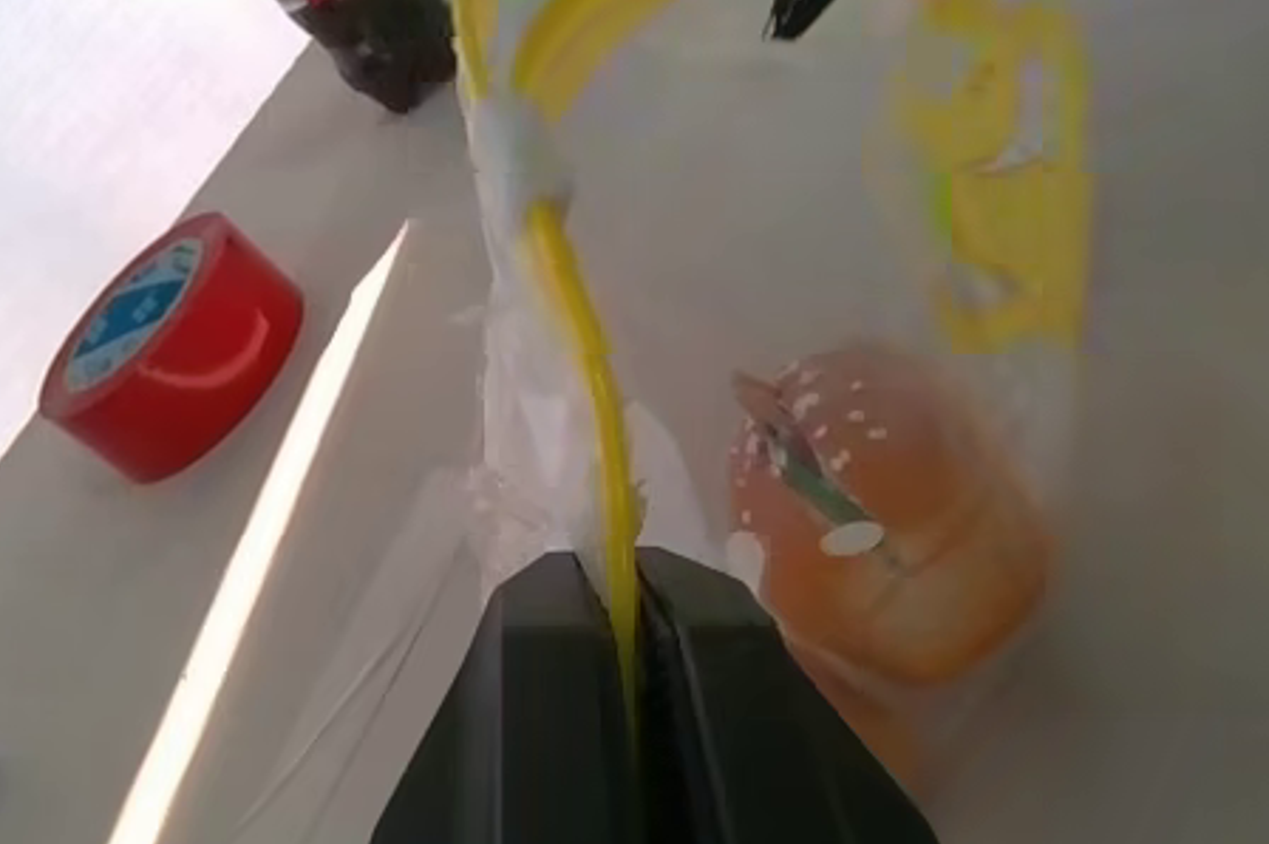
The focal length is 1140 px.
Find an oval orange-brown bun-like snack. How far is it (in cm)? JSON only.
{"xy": [885, 531], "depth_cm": 16.8}
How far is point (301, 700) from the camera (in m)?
0.31
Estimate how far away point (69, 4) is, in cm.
81.6
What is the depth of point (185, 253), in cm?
48.2
